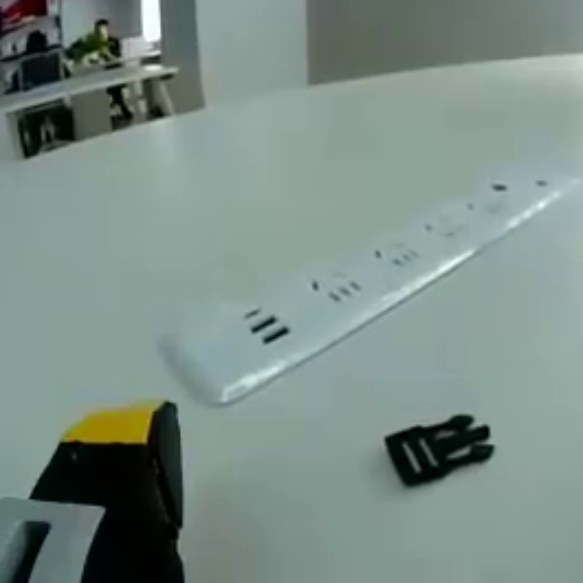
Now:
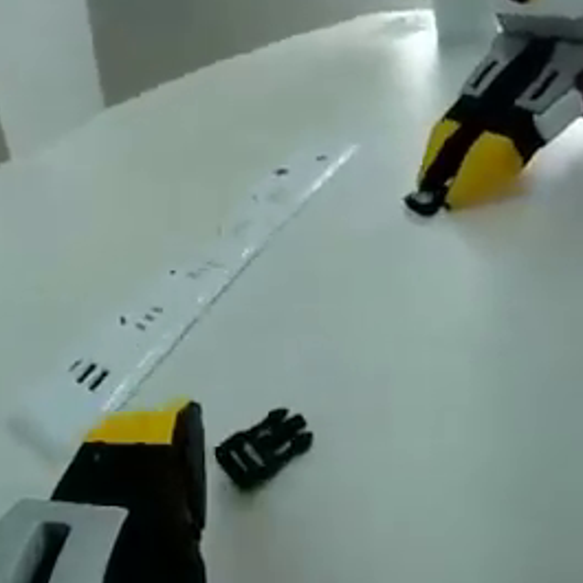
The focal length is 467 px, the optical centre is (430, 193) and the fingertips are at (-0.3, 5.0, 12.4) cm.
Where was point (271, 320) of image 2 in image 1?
[473, 326]
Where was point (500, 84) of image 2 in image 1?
out of view
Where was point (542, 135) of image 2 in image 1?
out of view
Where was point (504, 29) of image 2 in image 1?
out of view
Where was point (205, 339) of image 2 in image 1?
[401, 326]
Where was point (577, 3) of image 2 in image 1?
out of view
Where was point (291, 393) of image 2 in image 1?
[479, 399]
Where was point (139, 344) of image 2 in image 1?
[329, 313]
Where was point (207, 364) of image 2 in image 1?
[398, 350]
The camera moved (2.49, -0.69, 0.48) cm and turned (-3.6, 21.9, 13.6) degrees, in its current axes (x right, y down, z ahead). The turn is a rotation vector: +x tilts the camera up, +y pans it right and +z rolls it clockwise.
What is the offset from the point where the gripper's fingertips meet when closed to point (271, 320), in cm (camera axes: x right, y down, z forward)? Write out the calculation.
In image 1: (473, 326)
Lens distortion: too large to triangulate
Depth by eye ≈ 19.2 cm
Right of the camera ≈ -7.0 cm
Down from the camera ≈ 5.6 cm
Offset = (right, down, depth) - fingertips = (-7.0, 5.6, 19.2) - (-0.3, 5.0, 12.4) = (-6.7, 0.6, 6.8) cm
Would closing now pinch that exact spot? no
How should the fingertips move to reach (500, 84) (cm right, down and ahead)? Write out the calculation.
In image 1: out of view, so can't triangulate
Depth by eye ≈ 28.7 cm
Right of the camera = (x - centre x) · depth / focal length = (500 - 430) · 28.7 / 467 = 4.3 cm
Down from the camera = (y - centre y) · depth / focal length = (84 - 193) · 28.7 / 467 = -6.7 cm
Offset = (right, down, depth) - fingertips = (4.3, -6.7, 28.7) - (-0.3, 5.0, 12.4) = (4.6, -11.7, 16.3) cm
Would closing now pinch that exact spot? no
